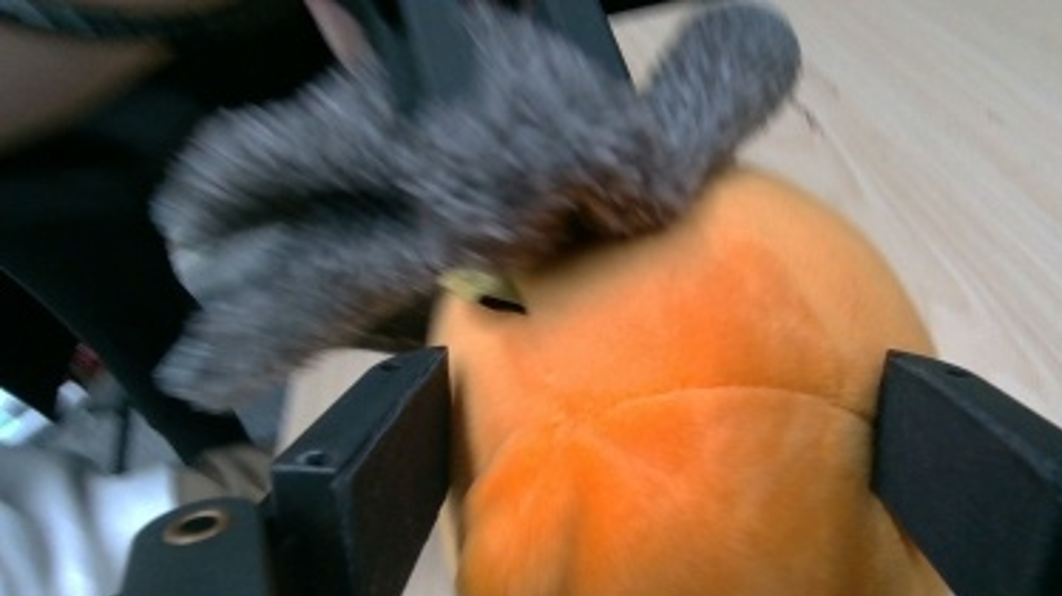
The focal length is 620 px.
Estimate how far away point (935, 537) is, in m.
0.079
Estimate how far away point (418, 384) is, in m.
0.084
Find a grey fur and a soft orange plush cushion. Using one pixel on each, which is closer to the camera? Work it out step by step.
Grey fur: at (364, 200), depth ~ 11.4 cm
Soft orange plush cushion: at (688, 549), depth ~ 9.2 cm
Comparison: 9.2 < 11.4
Answer: soft orange plush cushion
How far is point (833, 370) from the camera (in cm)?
9.0
